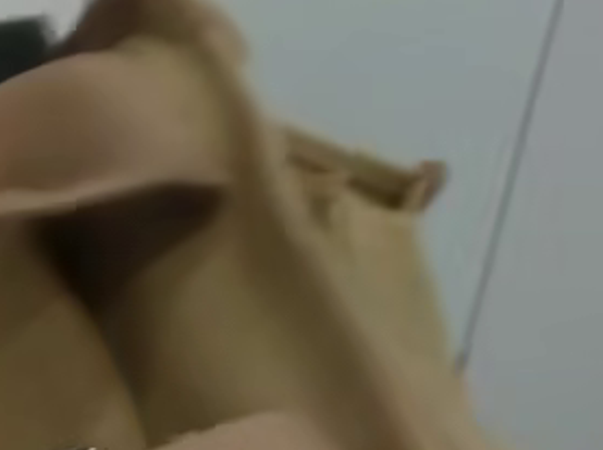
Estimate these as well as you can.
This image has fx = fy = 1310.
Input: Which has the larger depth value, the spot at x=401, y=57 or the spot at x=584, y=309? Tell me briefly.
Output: Farther: the spot at x=401, y=57
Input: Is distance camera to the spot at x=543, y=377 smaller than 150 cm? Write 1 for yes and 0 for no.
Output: 1
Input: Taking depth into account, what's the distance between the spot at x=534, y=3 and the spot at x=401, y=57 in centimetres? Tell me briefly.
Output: Just about 9.0 cm.
